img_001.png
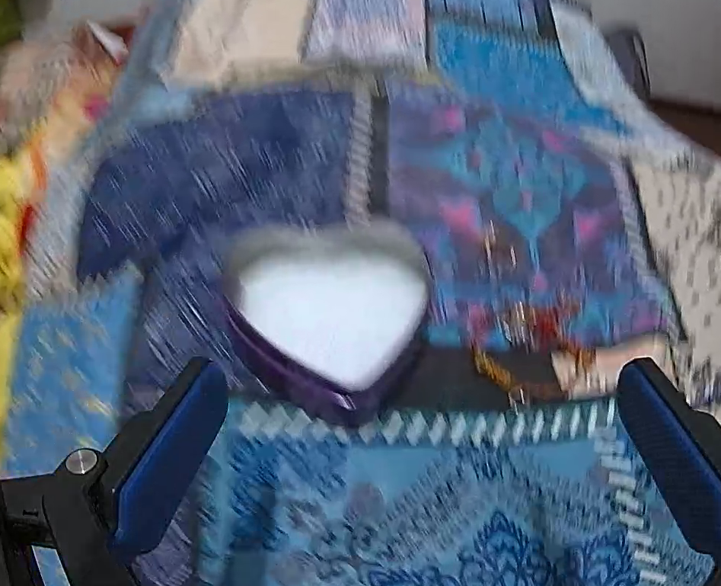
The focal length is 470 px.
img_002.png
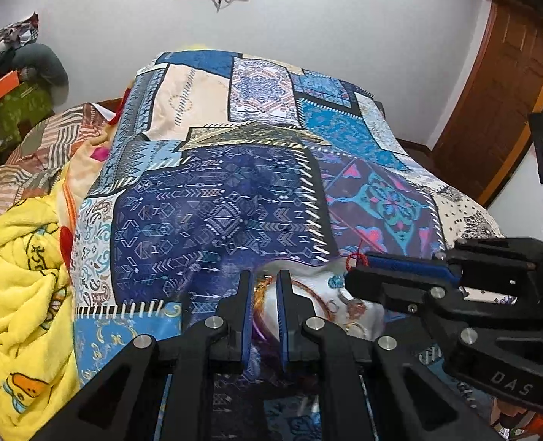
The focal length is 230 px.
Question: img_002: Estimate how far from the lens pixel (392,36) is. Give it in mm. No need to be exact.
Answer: 1040

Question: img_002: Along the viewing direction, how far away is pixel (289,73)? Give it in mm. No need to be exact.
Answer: 605

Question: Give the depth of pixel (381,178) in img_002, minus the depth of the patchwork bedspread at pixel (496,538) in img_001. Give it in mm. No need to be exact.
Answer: 126

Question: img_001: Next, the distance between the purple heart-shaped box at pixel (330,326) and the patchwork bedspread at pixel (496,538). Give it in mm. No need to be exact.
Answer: 116

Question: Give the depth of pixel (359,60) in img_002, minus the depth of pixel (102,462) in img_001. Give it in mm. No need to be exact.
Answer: 1115

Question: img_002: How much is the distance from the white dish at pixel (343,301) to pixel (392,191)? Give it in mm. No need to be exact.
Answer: 196

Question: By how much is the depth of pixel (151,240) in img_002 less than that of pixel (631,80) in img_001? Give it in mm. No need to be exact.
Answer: 1069

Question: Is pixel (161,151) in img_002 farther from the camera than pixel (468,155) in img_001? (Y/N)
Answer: N.

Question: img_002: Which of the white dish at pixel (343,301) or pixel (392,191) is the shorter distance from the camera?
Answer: white dish at pixel (343,301)

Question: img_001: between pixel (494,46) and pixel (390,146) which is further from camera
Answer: pixel (494,46)

